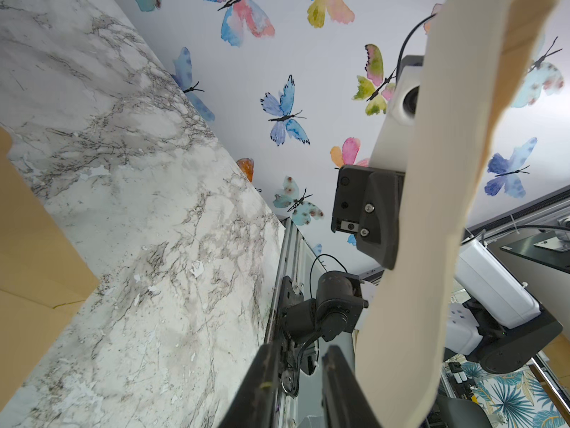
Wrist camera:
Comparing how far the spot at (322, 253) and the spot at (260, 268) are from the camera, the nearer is the spot at (260, 268).
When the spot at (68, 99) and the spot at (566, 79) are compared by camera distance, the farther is the spot at (566, 79).
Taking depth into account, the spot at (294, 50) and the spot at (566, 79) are 0.53 meters apart.
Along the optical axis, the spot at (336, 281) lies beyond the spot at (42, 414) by 0.23 meters.
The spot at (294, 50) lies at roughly 0.51 meters from the camera.
